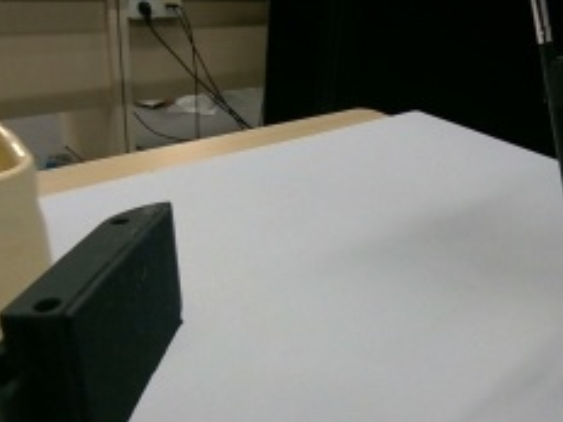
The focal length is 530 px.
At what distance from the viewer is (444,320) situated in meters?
0.324

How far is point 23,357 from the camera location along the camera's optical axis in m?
0.069

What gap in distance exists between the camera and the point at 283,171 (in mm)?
517

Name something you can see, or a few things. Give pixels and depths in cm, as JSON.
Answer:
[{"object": "brush", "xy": [552, 86], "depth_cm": 25.9}]

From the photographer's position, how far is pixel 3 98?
148.7cm

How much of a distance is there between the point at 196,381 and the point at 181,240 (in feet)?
0.463

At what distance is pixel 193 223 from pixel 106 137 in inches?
58.28

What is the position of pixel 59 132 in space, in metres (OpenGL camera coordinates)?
(-0.854, 0.306, -2.148)

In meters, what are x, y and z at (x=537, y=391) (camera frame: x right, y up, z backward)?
(0.137, -0.097, -0.273)

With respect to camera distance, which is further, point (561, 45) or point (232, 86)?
point (232, 86)

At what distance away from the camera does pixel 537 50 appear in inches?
43.29

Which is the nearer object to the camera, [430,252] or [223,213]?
[430,252]

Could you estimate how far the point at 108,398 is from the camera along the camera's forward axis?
0.077m

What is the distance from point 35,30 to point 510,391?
4.983ft

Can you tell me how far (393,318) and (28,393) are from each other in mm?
276

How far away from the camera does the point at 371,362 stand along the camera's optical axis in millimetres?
289

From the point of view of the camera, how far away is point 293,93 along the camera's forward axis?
155.9 cm

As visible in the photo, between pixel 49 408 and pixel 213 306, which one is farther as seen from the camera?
pixel 213 306
